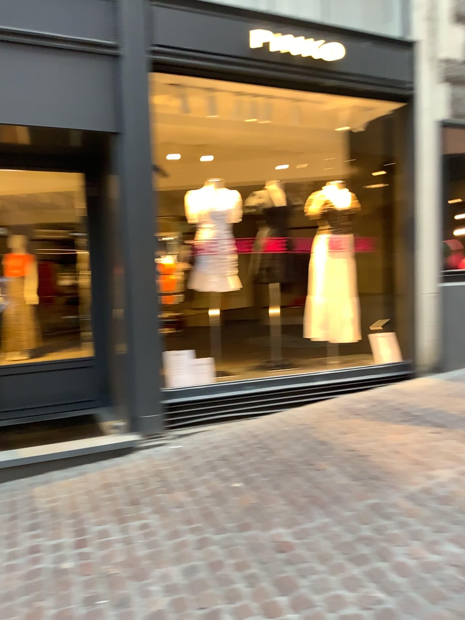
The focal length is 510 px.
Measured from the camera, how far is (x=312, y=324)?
4953 mm

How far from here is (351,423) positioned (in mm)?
3803

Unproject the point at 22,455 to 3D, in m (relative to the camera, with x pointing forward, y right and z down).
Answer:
(3.54, -1.45, 1.05)

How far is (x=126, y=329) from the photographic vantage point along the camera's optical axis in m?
3.85

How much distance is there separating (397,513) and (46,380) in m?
3.15

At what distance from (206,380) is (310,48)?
2.88 meters

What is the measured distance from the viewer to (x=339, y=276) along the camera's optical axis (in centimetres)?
480

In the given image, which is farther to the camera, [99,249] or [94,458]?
[99,249]

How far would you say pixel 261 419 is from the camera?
4.16m

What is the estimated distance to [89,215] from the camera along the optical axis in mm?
4812

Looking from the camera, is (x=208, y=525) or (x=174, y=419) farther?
(x=174, y=419)

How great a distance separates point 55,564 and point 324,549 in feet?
4.05

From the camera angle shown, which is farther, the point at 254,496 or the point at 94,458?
the point at 94,458

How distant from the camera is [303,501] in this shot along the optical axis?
108 inches

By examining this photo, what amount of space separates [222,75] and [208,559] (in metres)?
3.43

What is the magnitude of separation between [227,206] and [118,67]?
1345mm

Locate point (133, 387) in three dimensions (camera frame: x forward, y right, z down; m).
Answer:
(3.83, -0.73, 0.63)

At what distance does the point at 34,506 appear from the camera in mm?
3012

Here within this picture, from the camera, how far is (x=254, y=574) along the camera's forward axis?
7.10 ft

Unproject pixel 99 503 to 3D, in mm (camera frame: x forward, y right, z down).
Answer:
(2941, -757, 1149)

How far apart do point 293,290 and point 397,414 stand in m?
1.52

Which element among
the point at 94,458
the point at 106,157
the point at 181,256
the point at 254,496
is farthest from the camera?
the point at 181,256

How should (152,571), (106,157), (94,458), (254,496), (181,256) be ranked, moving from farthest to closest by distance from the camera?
(181,256) > (106,157) > (94,458) > (254,496) > (152,571)
